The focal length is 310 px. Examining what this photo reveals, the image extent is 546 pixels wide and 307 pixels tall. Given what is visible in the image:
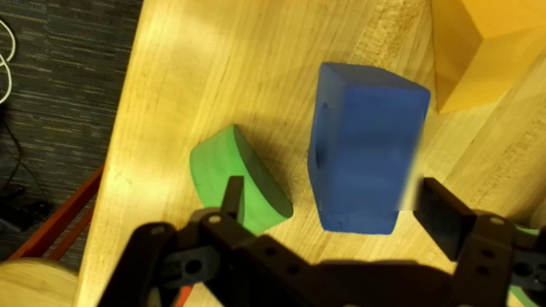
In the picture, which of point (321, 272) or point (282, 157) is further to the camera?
point (282, 157)

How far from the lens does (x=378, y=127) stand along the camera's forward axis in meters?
0.135

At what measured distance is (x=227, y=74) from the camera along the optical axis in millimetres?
206

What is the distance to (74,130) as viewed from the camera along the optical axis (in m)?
1.243

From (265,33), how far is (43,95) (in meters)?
1.319

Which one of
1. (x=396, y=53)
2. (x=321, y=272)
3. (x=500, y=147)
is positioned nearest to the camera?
(x=321, y=272)

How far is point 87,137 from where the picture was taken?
4.122ft

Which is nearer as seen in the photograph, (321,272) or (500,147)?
(321,272)

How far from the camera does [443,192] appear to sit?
0.139 metres

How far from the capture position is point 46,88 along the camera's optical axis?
1173 millimetres

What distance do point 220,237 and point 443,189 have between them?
0.103 meters

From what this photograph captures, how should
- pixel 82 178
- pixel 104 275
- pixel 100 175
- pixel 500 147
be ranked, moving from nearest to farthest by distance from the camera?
1. pixel 500 147
2. pixel 104 275
3. pixel 100 175
4. pixel 82 178

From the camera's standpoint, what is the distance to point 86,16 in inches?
42.37

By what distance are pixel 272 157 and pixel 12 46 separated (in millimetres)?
1332

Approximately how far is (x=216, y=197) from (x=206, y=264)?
0.082 meters

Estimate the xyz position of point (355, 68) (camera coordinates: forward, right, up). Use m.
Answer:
(0.182, 0.048, 0.050)

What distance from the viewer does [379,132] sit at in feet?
0.445

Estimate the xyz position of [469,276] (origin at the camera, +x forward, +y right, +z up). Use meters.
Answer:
(0.081, 0.051, -0.032)

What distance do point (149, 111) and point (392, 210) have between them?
0.167 m

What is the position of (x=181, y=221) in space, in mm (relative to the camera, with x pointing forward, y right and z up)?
(251, -74, -55)

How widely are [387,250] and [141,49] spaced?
238mm

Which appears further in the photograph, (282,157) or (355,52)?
(282,157)

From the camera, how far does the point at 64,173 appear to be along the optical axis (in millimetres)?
1322
